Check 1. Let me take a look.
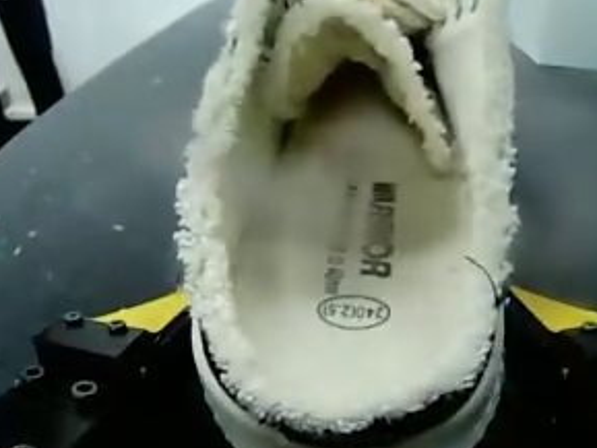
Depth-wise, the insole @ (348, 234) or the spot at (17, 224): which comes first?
insole @ (348, 234)
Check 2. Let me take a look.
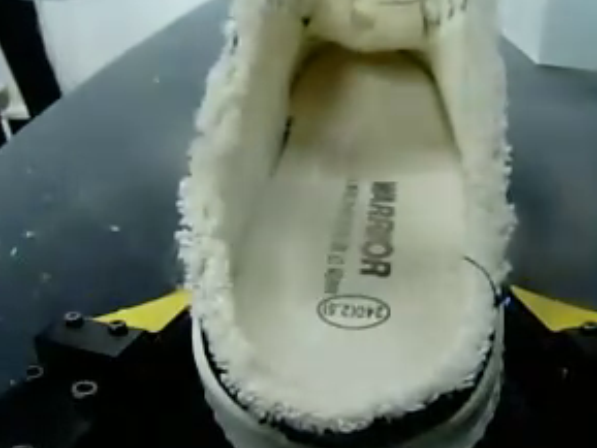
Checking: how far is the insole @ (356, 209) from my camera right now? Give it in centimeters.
14
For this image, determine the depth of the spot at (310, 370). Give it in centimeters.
9
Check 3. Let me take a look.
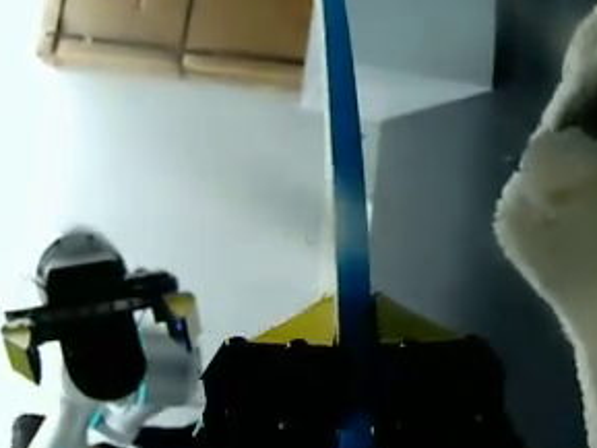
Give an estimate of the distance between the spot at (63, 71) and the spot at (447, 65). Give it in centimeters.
161
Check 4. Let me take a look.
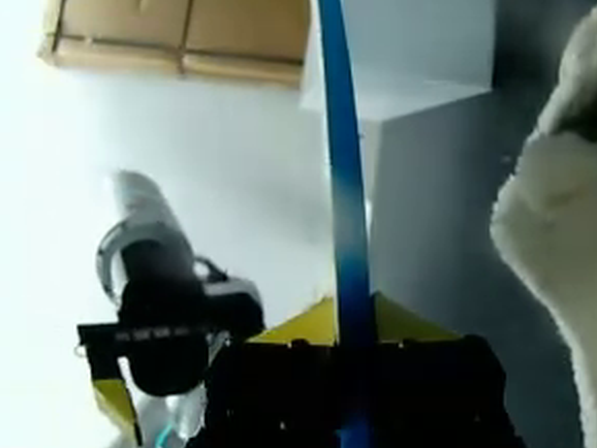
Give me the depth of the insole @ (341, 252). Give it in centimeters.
10
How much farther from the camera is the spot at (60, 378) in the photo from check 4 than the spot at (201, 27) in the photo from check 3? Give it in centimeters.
31
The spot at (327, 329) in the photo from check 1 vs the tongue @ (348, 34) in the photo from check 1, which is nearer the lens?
spot at (327, 329) in the photo from check 1
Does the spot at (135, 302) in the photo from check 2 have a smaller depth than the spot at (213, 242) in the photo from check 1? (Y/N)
N.
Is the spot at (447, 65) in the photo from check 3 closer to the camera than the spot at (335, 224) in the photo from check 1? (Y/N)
N.
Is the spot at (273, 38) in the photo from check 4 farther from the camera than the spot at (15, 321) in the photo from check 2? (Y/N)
Y.
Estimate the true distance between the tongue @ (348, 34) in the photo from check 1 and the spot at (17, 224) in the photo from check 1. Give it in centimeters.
16
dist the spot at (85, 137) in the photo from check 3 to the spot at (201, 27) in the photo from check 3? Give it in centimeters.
62
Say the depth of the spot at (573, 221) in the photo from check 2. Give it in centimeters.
16
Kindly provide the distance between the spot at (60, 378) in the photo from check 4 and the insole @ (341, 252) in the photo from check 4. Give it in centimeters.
199
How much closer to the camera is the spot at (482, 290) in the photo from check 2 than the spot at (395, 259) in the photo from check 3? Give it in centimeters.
50
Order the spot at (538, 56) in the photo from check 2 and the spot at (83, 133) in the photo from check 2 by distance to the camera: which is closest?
spot at (83, 133) in the photo from check 2
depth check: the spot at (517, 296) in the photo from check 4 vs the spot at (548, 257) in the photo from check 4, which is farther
spot at (517, 296) in the photo from check 4
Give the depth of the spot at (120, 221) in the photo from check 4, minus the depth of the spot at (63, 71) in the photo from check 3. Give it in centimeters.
-108
